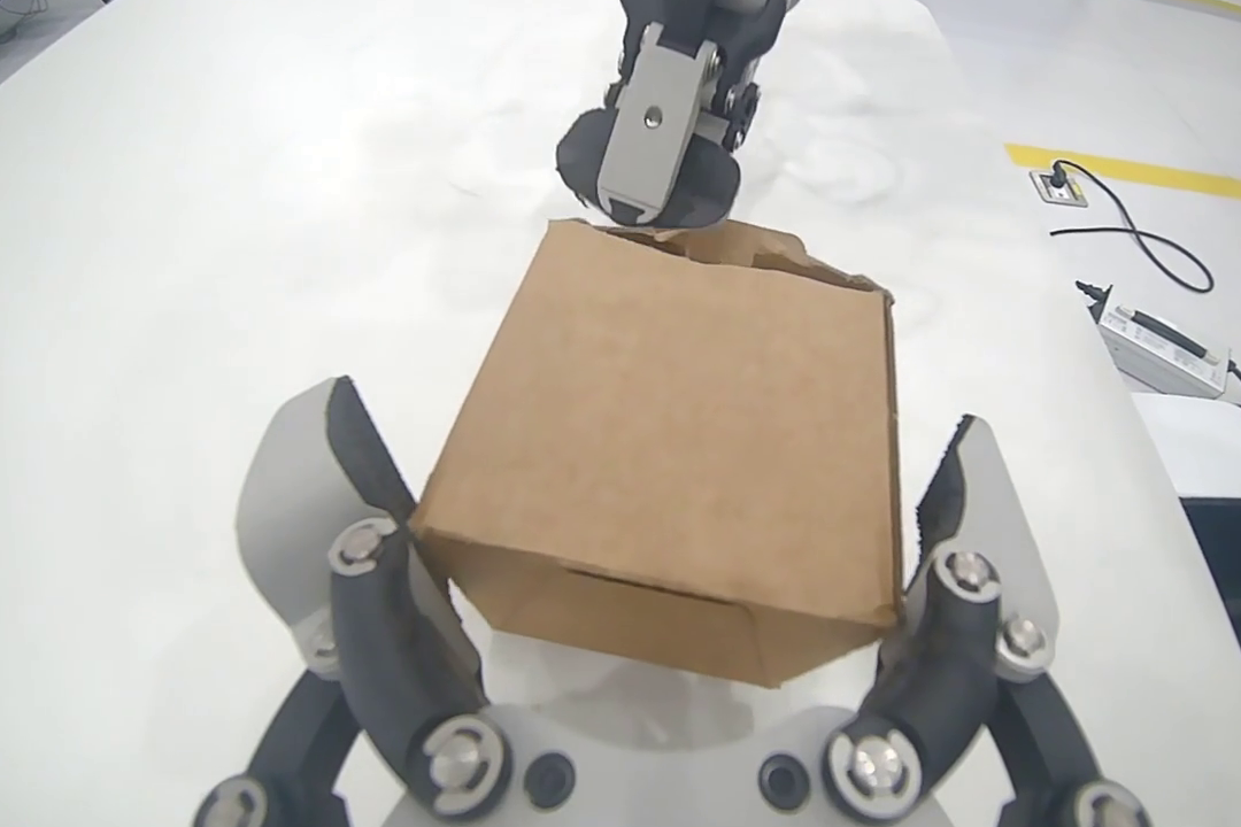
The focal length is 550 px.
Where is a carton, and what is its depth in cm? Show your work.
Location: (684, 446)
Edge pixels: (468, 394), (898, 486)
Apparent size = √((898 - 468)² + (486 - 394)²) = 440 px
Physical size ≈ 8.1 cm
Distance = focal length × physical size / apparent size = 550 × 8.1 / 440 = 10.1 cm
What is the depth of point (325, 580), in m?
0.079
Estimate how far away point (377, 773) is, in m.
0.130
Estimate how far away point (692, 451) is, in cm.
9.9
